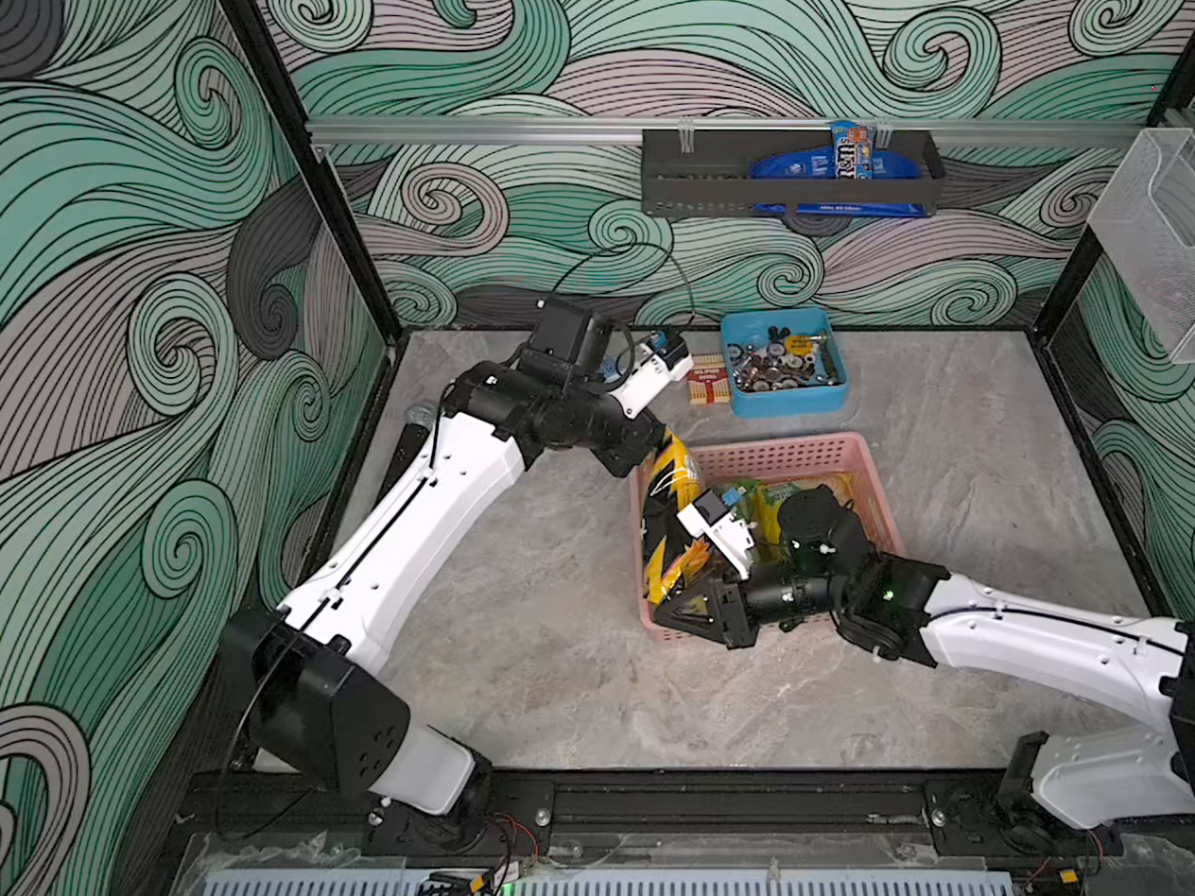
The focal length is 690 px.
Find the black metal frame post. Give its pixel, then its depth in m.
(340, 201), 1.062 m
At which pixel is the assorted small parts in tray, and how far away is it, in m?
(786, 362), 1.174 m
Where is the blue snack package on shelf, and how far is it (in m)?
(852, 155), 0.915 m
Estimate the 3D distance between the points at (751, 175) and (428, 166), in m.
0.484
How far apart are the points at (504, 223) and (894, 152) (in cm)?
61.3
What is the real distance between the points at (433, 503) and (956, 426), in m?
0.877
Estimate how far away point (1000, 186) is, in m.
1.057
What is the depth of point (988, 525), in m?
0.989
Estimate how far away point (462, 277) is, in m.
1.192
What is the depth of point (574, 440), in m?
0.636
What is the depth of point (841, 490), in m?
0.952
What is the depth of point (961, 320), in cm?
127.0
